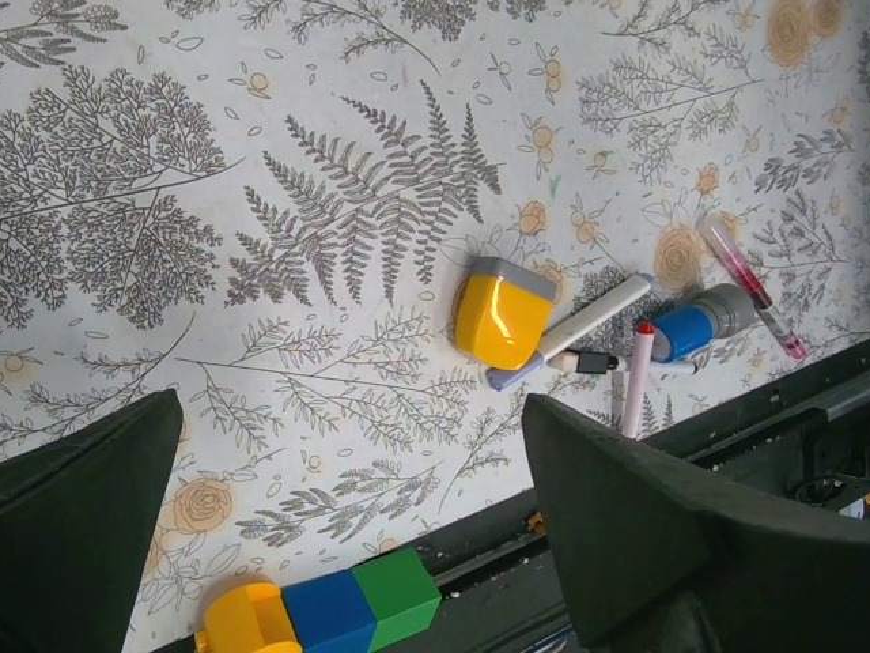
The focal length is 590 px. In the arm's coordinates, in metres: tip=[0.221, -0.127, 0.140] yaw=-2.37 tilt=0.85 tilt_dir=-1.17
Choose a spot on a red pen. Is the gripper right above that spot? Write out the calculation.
Red pen: at (745, 279)
Spot straight below the gripper: (243, 348)
Gap right in the picture ~ 0.332 m
Gap up in the picture ~ 0.031 m
Picture right, in the arm's axes = (cos(yaw), sin(yaw)) = (cos(-2.37), sin(-2.37)) = (-0.717, -0.697)
Picture up, in the arm's axes = (-sin(yaw), cos(yaw)) = (0.697, -0.717)
Move = gap right * picture right + gap up * picture up = 0.332 * (-0.717, -0.697) + 0.031 * (0.697, -0.717) = (-0.216, -0.254) m
Goal = tip + move = (0.221, -0.127) + (-0.216, -0.254) = (0.005, -0.381) m
Length of the move = sqrt((-0.216)**2 + (-0.254)**2) = 0.333 m
Lined up (within 0.02 m)? 0.333 >= 0.02, so no
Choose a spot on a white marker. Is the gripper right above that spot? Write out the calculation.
White marker: at (594, 319)
Spot straight below the gripper: (243, 348)
Gap right in the picture ~ 0.199 m
Gap up in the picture ~ 0.009 m
Picture right, in the arm's axes = (cos(yaw), sin(yaw)) = (cos(-2.37), sin(-2.37)) = (-0.717, -0.697)
Picture up, in the arm's axes = (-sin(yaw), cos(yaw)) = (0.697, -0.717)
Move = gap right * picture right + gap up * picture up = 0.199 * (-0.717, -0.697) + 0.009 * (0.697, -0.717) = (-0.136, -0.145) m
Goal = tip + move = (0.221, -0.127) + (-0.136, -0.145) = (0.085, -0.272) m
Length of the move = sqrt((-0.136)**2 + (-0.145)**2) = 0.199 m
Lined up (within 0.02 m)? 0.199 >= 0.02, so no
